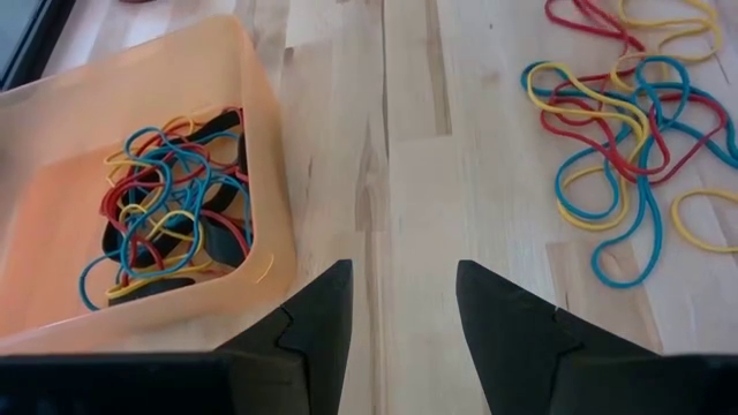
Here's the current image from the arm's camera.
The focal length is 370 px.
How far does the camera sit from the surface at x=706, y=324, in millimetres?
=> around 174 millimetres
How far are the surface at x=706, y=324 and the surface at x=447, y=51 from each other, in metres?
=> around 0.223 metres
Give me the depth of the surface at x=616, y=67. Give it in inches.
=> around 9.4 inches
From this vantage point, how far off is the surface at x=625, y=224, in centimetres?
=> around 19.9 centimetres
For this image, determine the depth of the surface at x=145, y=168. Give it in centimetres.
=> around 26.4 centimetres
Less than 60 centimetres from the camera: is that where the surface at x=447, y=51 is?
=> yes
